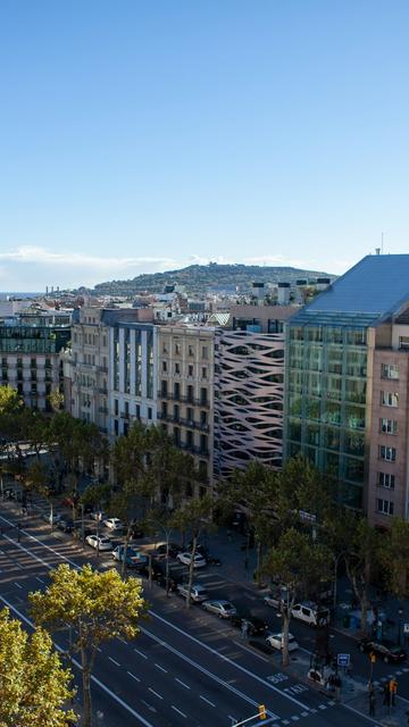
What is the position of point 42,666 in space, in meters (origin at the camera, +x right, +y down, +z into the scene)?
(-7.95, 14.88, 36.31)

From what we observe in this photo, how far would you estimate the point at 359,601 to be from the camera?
7400 cm

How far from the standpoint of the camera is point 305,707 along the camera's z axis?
181 feet

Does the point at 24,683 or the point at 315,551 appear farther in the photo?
the point at 315,551

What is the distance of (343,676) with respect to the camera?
5981 cm

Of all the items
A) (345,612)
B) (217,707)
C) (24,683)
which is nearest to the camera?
(24,683)

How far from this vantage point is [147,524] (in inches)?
3076

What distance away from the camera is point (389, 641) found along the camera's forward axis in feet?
215

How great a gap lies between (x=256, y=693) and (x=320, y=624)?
13.9 meters

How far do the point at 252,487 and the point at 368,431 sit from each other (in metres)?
13.8

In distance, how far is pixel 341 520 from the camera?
231 feet

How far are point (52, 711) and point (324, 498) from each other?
141 ft

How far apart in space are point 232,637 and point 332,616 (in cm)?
1084

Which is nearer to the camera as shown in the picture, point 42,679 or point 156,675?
point 42,679

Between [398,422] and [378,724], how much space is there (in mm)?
31007

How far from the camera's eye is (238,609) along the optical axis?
241 ft

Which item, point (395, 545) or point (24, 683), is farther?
point (395, 545)

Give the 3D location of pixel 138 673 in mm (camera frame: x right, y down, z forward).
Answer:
(-5424, 25264, 60312)

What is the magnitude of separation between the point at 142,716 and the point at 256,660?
1245 cm

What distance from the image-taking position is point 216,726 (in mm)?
52219

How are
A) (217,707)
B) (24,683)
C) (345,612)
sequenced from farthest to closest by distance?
(345,612) → (217,707) → (24,683)

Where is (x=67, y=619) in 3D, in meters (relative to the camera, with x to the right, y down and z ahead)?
(-8.54, 15.99, 46.12)

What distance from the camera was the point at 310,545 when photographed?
66750mm
